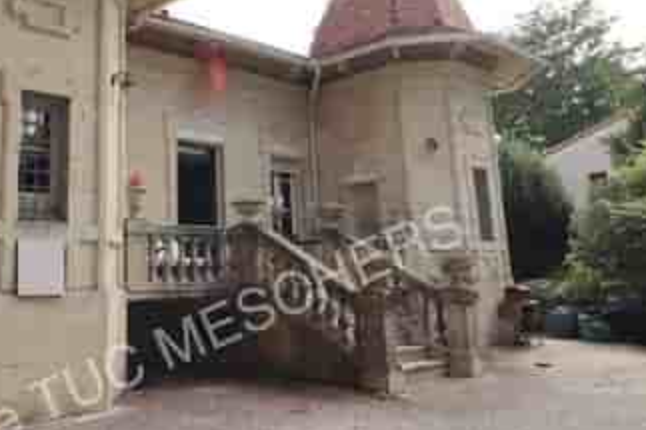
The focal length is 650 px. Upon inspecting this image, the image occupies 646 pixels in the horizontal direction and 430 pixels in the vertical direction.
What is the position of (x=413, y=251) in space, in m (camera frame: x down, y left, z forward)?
(0.62, -1.57, 12.63)

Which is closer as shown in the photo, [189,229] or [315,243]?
[189,229]

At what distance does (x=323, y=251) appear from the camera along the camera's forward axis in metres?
11.7

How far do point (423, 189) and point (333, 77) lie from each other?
302cm

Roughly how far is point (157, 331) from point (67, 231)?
346cm

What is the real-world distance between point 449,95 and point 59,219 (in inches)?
329

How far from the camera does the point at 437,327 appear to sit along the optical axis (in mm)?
10890

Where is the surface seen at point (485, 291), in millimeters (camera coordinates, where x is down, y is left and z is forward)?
(1388, -2971, 13330)

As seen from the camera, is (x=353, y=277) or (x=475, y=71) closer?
(x=353, y=277)

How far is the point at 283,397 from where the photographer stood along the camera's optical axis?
8.36 metres

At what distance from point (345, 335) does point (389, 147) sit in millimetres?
4805

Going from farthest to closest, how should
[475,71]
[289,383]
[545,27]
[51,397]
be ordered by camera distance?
[545,27]
[475,71]
[289,383]
[51,397]

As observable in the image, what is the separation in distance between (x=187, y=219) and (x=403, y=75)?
16.6ft

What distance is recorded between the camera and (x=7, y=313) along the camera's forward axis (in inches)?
265

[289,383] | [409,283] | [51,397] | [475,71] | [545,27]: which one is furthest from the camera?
[545,27]

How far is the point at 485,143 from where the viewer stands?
14055mm

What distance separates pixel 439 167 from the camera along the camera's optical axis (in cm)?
1300

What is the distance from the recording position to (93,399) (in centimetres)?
730

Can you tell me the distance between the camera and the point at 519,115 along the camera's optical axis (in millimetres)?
34136

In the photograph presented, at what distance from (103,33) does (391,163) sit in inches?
257

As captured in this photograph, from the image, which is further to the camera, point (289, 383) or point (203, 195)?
point (203, 195)

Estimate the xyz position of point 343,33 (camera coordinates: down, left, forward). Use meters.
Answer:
(-3.94, -0.37, 13.86)

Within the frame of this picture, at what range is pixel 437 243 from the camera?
42.2 ft
